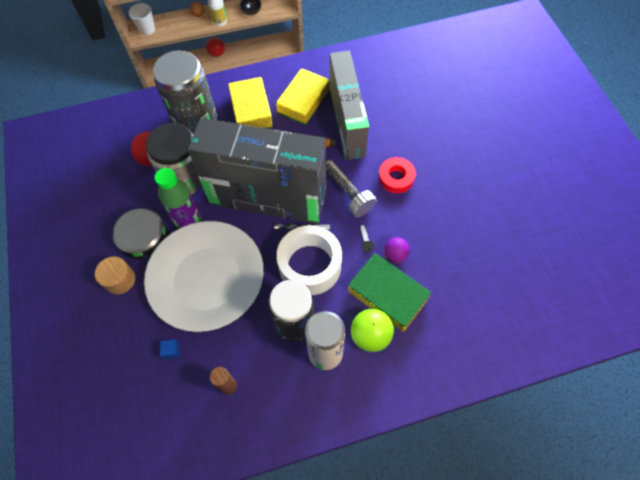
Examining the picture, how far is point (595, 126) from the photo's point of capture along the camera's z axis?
0.98 meters

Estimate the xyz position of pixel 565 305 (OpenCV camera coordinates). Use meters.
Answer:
(0.398, 0.106, 0.826)

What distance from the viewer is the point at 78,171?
954 mm

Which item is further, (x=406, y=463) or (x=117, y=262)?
(x=406, y=463)

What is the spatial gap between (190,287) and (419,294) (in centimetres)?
37.4

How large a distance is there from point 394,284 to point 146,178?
49.6 cm

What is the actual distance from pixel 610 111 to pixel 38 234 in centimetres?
109.6

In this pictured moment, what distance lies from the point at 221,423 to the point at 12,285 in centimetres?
43.1

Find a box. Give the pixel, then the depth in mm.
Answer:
[261,169], 774 mm

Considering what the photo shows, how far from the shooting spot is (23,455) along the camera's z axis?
2.426ft

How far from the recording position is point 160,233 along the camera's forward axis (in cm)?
85.8

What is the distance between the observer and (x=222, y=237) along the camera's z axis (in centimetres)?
87.4

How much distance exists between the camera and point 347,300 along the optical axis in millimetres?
835

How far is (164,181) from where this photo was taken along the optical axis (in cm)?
77.2

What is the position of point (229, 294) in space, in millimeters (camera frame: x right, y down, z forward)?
(-149, 90, 839)

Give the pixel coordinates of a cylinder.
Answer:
(115, 275)

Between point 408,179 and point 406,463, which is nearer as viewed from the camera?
point 408,179

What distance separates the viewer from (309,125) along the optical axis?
993 millimetres
